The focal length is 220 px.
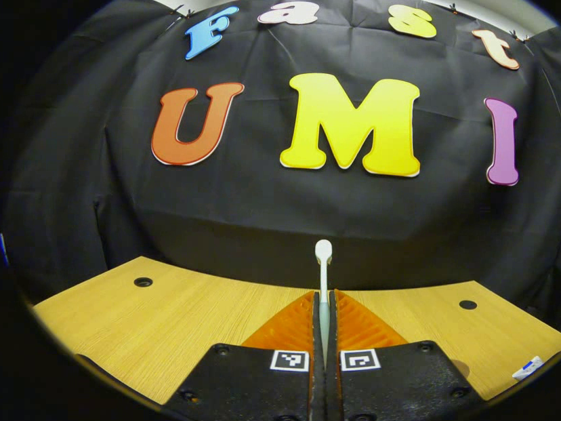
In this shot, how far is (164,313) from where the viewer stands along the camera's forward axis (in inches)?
12.84

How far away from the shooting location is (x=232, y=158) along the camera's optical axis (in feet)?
1.576

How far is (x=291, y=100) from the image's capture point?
0.453m

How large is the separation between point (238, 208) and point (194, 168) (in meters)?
0.163

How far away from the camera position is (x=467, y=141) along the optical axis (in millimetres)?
361

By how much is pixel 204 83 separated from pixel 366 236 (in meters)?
0.636

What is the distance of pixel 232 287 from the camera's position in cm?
45.8

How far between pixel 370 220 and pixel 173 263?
1.726ft

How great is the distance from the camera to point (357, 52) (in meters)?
0.404

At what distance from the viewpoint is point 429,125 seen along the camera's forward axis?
38.4 cm

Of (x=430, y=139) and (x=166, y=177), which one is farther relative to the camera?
(x=166, y=177)

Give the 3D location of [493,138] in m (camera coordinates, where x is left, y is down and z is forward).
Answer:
(-0.550, -0.219, 0.331)

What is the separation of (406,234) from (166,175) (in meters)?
0.606

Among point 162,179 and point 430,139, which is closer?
point 430,139

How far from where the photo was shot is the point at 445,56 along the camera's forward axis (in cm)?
34.2

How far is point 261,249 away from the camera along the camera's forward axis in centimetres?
47.5

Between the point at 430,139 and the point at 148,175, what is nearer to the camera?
the point at 430,139

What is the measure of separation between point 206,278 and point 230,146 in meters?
0.358

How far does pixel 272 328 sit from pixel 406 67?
658 millimetres

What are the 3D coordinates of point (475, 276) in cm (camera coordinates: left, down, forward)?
(-52.5, 22.6, 39.4)

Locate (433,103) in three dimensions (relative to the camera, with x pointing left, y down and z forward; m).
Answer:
(-0.363, -0.307, 0.375)
